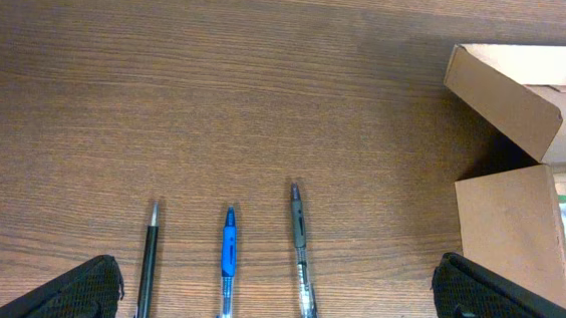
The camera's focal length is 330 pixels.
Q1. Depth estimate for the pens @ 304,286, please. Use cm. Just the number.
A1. 28

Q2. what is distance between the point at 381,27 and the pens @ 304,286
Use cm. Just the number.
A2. 27

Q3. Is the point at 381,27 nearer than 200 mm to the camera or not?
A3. no

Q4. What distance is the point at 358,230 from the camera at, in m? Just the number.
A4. 0.30

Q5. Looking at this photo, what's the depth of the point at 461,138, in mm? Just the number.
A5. 326

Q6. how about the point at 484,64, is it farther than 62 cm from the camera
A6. no

